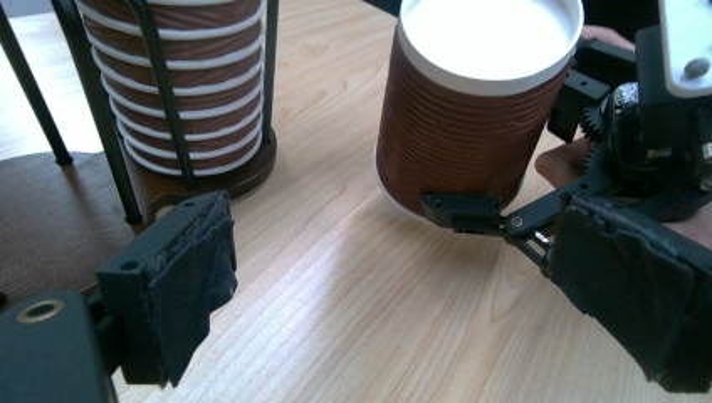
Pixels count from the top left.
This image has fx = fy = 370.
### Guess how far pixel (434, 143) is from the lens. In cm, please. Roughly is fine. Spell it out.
sixteen centimetres

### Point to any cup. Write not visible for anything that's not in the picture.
(477, 109)

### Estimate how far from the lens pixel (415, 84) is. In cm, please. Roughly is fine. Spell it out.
fifteen centimetres

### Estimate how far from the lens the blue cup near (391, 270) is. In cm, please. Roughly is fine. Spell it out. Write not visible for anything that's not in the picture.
not visible

